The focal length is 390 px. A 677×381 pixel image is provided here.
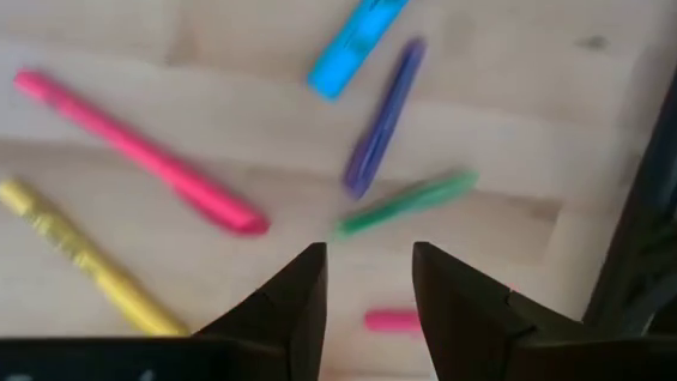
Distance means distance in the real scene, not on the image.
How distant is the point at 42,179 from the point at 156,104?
7.3cm

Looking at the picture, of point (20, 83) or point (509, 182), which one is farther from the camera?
point (509, 182)

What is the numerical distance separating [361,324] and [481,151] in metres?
0.131

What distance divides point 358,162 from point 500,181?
0.087 meters

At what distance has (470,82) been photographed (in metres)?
0.212

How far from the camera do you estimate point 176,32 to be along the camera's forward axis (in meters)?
0.190

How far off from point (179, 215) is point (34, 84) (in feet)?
0.304

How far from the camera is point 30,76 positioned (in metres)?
0.187

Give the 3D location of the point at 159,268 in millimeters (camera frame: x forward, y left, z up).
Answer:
(223, 104, -46)

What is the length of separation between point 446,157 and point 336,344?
13.8 cm

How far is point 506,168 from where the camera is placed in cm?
23.0

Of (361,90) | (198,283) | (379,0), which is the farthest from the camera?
(198,283)

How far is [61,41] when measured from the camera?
18.5 centimetres

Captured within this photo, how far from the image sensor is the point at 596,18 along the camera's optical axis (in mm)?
210

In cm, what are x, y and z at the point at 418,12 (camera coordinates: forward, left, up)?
(19.9, -4.1, 9.1)

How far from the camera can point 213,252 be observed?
0.224 m

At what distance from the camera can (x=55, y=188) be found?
20.4 cm

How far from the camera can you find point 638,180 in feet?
0.787

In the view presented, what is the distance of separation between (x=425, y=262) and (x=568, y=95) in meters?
0.184

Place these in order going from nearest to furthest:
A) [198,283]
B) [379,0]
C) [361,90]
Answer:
[379,0] → [361,90] → [198,283]

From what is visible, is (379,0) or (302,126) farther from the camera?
(302,126)

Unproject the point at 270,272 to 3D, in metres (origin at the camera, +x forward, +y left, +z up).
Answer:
(0.232, 0.041, -0.049)

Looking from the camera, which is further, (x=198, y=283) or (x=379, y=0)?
(x=198, y=283)
